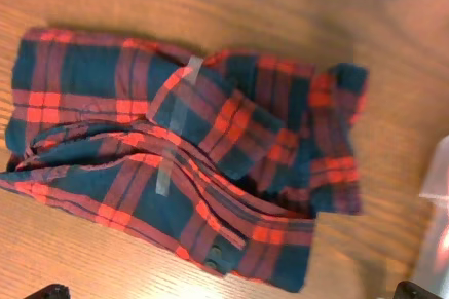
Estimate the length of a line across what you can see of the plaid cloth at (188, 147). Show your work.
Actual size ≈ 32.4 cm
Edges: (14, 107), (357, 186)
Size in the image = √((357 - 14)² + (186 - 107)²) = 352 px
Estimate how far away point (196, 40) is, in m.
0.340
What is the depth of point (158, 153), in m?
0.293
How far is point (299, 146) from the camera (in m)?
0.292
